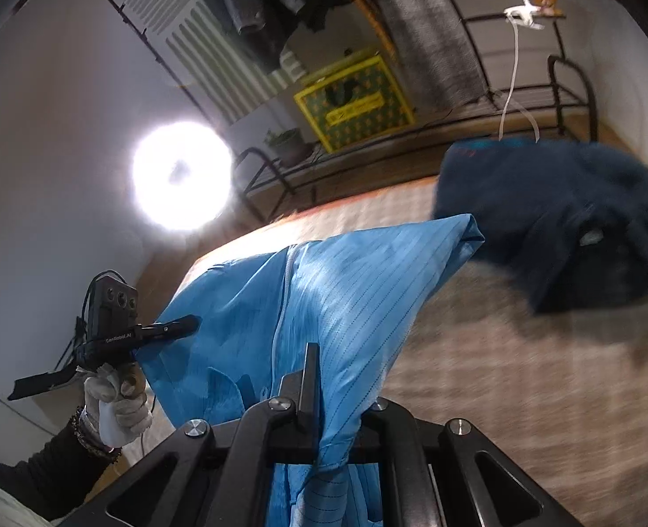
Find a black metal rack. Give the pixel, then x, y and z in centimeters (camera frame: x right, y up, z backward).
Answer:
(518, 95), at (69.5, 61.3, -64.5)

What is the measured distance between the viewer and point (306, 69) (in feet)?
2.663

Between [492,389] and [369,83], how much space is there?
896mm

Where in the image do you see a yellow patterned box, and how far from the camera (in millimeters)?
[354, 100], 800 millimeters

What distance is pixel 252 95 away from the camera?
2.949 feet

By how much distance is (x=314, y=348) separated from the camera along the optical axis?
0.111 metres

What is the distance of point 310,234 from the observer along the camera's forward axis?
1.611 feet

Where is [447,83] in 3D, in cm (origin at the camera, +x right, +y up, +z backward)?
(33.5, 49.6, -56.4)

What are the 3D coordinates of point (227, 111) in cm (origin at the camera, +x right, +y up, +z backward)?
(-40.0, 64.7, -96.8)

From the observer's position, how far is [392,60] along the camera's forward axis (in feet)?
2.200

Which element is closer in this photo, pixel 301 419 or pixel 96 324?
pixel 301 419

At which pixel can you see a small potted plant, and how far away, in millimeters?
[286,142], 1072 millimeters

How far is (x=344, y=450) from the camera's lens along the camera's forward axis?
66 mm

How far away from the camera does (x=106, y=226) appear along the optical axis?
2.030m

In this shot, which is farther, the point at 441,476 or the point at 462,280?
the point at 462,280

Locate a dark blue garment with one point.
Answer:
(562, 219)

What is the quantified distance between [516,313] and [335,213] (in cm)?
35.3

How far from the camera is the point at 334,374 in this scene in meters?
0.089

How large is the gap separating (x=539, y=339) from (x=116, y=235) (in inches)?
118.84

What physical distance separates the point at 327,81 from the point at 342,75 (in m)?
0.057

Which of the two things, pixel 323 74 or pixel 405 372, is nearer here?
pixel 405 372
